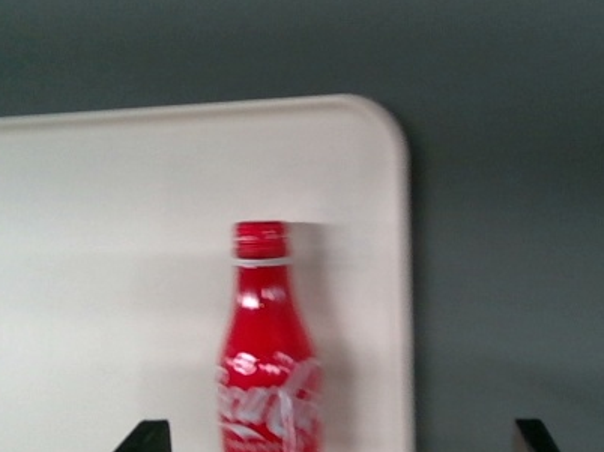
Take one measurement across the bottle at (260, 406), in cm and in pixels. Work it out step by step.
Physical size ≈ 5.1 cm
Edges: (218, 407), (319, 405)
Size in pixels = √((319 - 218)² + (407 - 405)²) = 101 px
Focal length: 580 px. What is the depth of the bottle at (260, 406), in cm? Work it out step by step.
Depth = focal length × physical size / size in pixels = 580 × 5.1 / 101 = 29.3 cm
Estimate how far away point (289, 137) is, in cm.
33.0
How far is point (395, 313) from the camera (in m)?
0.320
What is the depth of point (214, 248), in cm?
34.2
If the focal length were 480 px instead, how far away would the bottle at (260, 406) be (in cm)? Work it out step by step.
Depth = focal length × physical size / size in pixels = 480 × 5.1 / 101 = 24.2 cm
